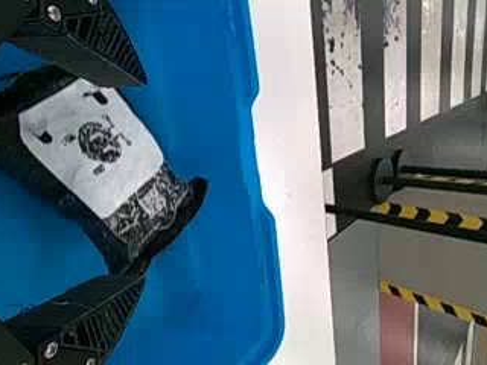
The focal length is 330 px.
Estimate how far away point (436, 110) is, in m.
3.18
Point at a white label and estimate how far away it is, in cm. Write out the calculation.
Position in the image: (85, 136)
Edges: (52, 98), (136, 190)
Apparent size = √((136 − 52)² + (190 − 98)²) = 125 px
Physical size ≈ 6.4 cm
Depth = focal length × physical size ÷ apparent size = 330 × 6.4 ÷ 125 = 16.9 cm
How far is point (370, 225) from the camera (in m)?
2.34
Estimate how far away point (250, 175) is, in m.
0.23
